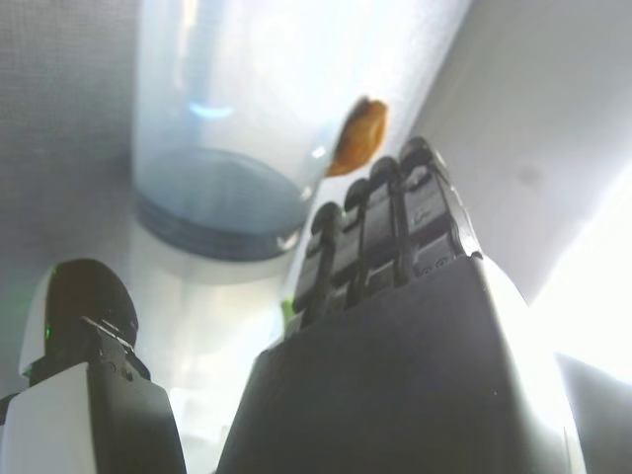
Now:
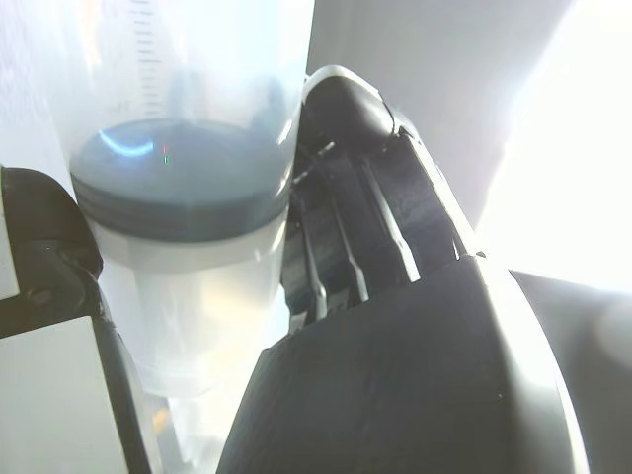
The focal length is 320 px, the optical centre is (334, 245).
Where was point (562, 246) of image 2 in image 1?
[607, 347]
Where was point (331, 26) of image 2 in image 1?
[435, 96]
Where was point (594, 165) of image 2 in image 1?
out of view
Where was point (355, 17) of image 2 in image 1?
[460, 94]
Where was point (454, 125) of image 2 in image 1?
[529, 210]
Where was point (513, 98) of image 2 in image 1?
[593, 197]
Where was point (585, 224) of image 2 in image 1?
out of view
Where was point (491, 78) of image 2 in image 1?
[576, 175]
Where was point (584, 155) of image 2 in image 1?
out of view
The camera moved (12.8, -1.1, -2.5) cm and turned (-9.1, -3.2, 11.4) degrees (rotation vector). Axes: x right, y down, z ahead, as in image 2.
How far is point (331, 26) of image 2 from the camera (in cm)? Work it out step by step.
In image 1: (435, 96)
Lens distortion: small
Corrected for the turn = (435, 96) rotated by (9.1, 3.2, -11.4) degrees = (425, 4)
Parallax in x = 425 - 331 = 94 px
Pixels from centre = 425 - 334 = 91 px
Depth = (focal length * move right - pixels from centre * move ahead) / parallax = (320 * 12.8 - 91 * (-2.5)) / 94 = (4096 - (-227.5)) / 94 = 4323.5 / 94 = 46.0 cm
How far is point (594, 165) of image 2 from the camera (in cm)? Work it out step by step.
In image 1: out of view, so can't triangulate
Estimated depth: about 48.2 cm
